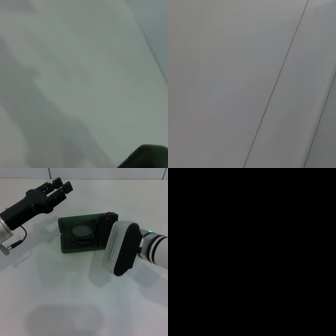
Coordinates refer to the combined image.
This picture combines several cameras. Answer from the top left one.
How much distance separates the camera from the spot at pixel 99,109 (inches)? 14
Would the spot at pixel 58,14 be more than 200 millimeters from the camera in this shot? yes
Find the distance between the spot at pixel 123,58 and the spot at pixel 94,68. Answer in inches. 3
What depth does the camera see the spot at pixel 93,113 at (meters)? 0.35
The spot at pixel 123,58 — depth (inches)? 19
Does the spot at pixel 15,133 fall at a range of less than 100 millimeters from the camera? no
